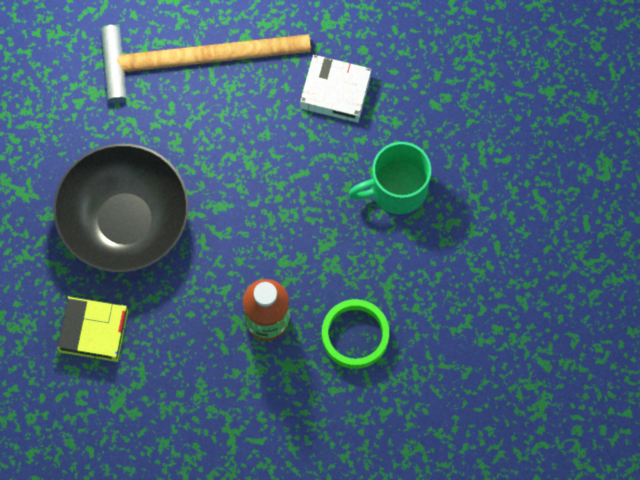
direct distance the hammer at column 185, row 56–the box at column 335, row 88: 22 centimetres.
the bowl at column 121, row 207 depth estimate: 279 centimetres.
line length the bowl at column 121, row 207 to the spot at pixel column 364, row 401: 44 centimetres.
